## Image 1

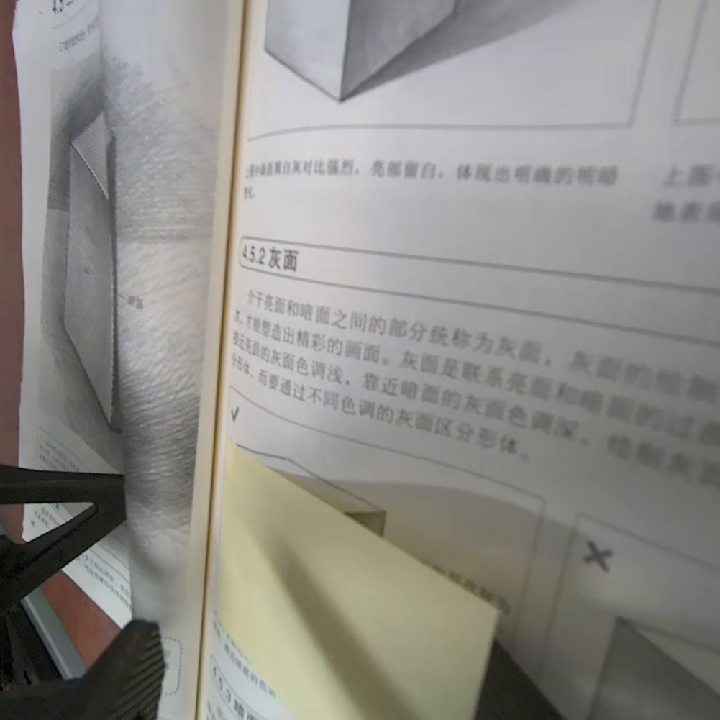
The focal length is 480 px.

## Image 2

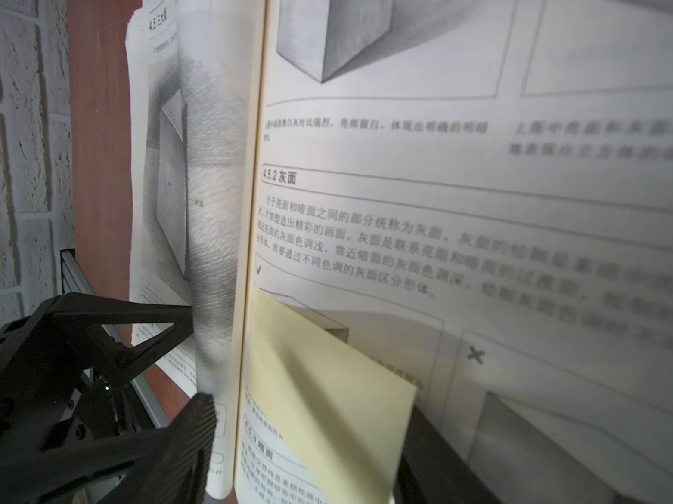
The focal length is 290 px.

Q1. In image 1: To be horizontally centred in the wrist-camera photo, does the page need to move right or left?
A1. Left.

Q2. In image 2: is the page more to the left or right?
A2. Right.

